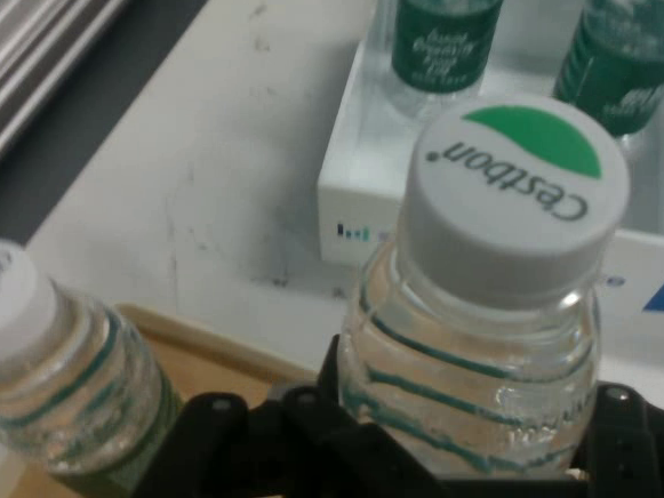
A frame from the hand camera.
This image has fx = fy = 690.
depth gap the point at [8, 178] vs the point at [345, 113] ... 8.9 inches
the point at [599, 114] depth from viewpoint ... 15.9 inches
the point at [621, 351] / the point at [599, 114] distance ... 5.3 inches
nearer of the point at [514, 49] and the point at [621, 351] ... the point at [621, 351]
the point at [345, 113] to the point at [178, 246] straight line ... 5.3 inches
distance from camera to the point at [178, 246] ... 16.7 inches
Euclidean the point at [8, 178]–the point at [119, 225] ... 9.0 inches
